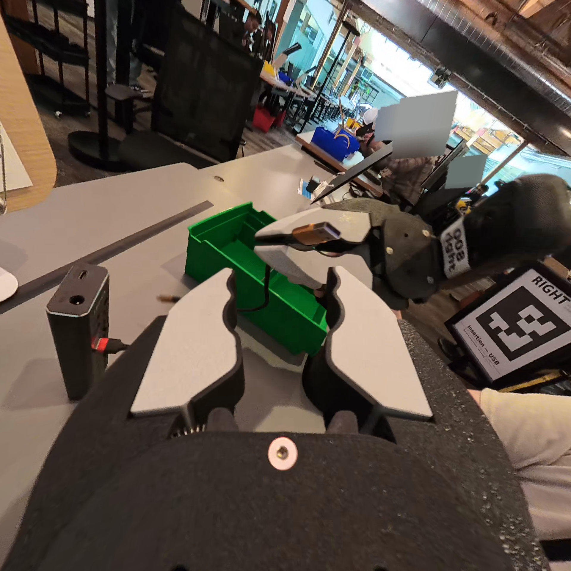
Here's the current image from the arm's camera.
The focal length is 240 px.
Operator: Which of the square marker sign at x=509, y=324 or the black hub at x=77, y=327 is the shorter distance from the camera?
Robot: The black hub.
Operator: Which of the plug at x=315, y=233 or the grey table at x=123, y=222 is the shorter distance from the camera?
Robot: The plug.
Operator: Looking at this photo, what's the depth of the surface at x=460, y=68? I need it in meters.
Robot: 4.490 m.
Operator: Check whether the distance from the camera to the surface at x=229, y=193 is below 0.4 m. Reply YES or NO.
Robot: NO.
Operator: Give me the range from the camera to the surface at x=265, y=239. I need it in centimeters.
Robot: 17.5 cm.
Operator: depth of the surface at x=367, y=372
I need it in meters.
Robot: 0.071 m.
